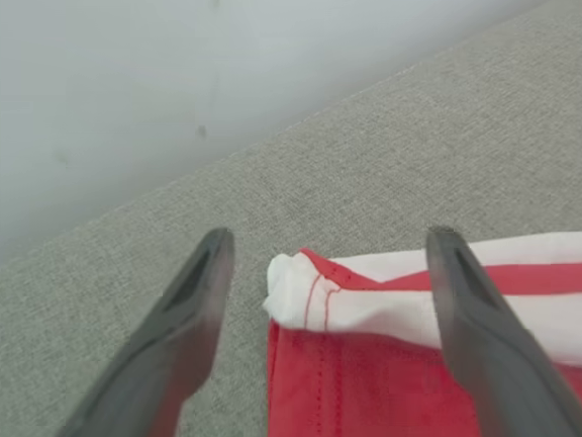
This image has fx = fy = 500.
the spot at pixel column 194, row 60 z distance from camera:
29.6 cm
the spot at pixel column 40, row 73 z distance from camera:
25.6 cm
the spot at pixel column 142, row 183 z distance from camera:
33.4 cm
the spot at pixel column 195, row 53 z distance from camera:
29.4 cm
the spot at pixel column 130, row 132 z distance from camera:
30.5 cm
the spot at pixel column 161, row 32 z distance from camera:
27.5 cm
